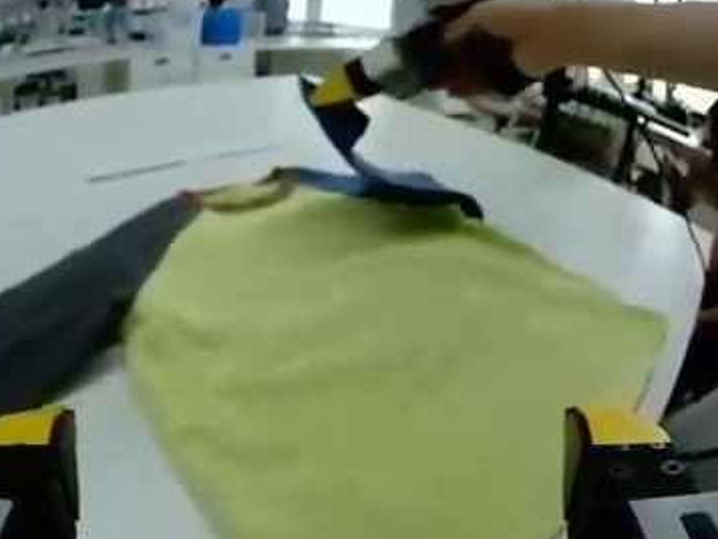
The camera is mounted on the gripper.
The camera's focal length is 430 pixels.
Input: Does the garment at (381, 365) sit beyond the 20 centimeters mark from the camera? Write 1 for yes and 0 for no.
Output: 1
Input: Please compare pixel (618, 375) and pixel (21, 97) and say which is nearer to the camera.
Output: Pixel (618, 375).
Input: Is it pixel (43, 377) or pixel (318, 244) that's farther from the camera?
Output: Pixel (318, 244).
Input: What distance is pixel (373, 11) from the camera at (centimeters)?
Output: 485.7 centimeters.
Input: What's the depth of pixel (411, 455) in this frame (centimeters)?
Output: 20.5 centimeters.
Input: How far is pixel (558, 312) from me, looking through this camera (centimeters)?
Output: 32.3 centimeters.
